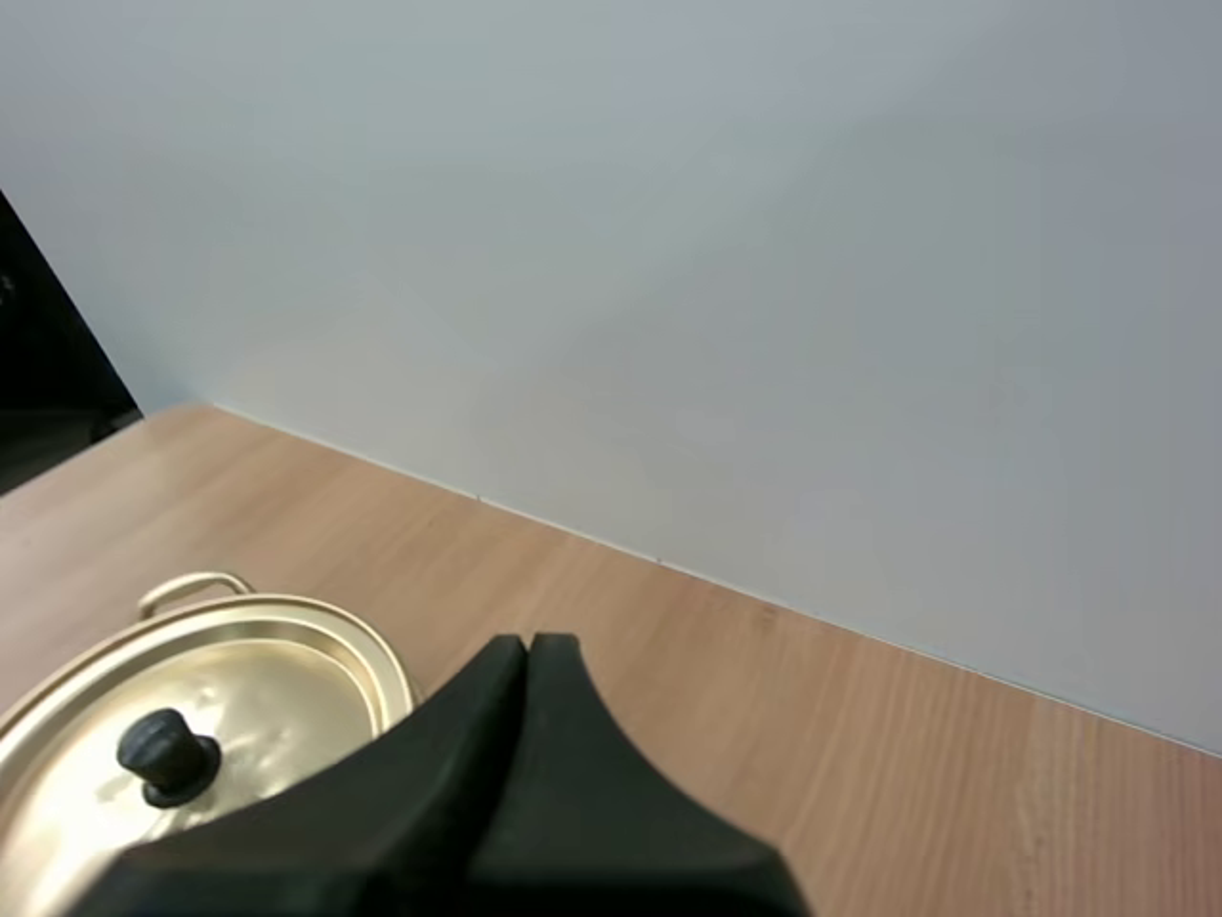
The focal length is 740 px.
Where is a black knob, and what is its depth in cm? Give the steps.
Location: (176, 759)
Edges: (142, 717), (197, 795)
Apparent size = sqrt((197 - 142)^2 + (795 - 717)^2) = 95 px
True size: about 3.5 cm
Distance from the camera = focal length * true size / apparent size = 740 * 3.5 / 95 = 27.3 cm
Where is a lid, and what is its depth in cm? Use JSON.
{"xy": [218, 702], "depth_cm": 30.4}
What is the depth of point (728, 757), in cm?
34.5
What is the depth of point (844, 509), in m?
0.348
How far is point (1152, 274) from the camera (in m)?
0.229
